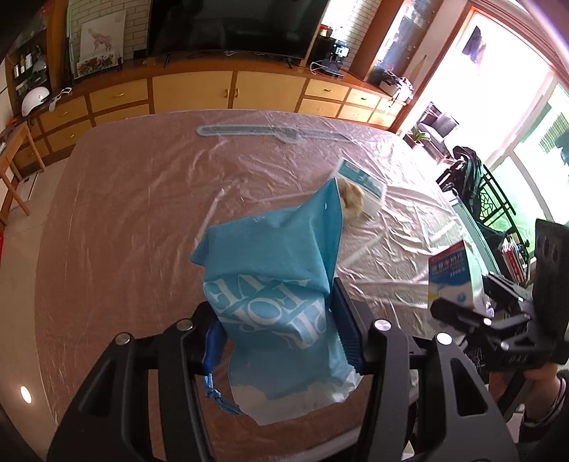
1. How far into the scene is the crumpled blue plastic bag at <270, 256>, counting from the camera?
About 3.2 in.
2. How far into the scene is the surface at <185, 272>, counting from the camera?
About 6.8 in.
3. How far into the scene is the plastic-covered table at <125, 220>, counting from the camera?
About 7.0 in.
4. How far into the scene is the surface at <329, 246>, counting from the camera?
About 3.8 in.
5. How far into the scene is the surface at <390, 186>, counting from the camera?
About 12.8 in.
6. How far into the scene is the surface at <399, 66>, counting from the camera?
About 67.0 in.
